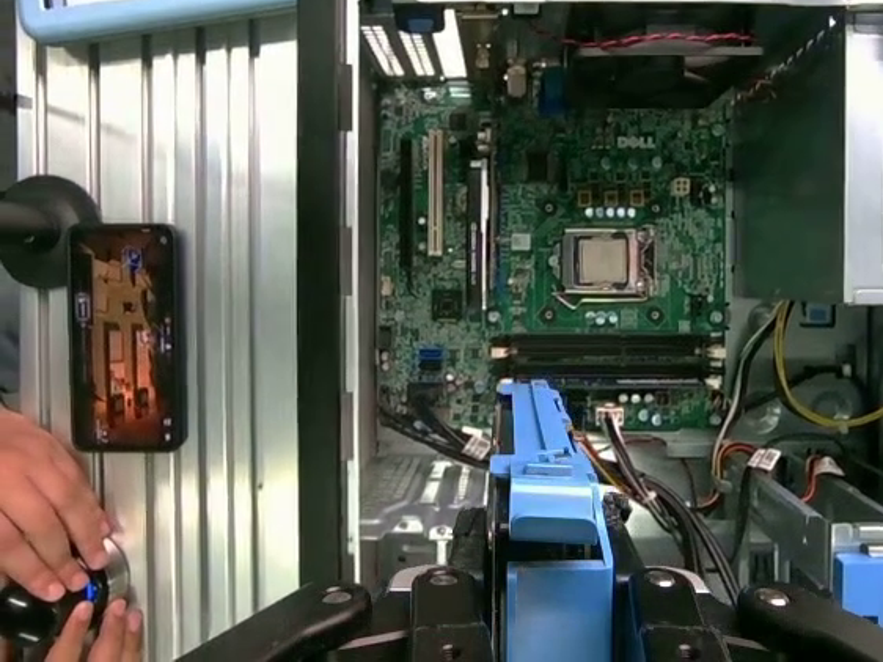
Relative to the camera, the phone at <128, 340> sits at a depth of 44.4 centimeters.
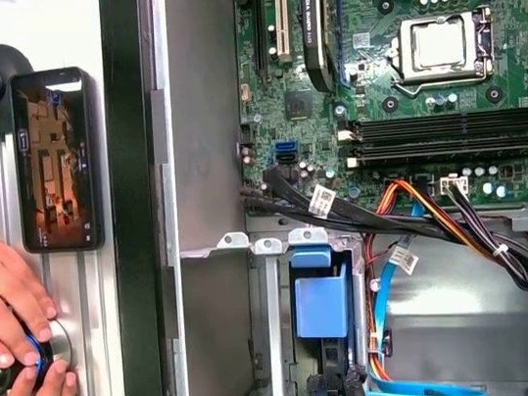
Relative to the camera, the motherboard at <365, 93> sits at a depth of 29.8 centimeters.
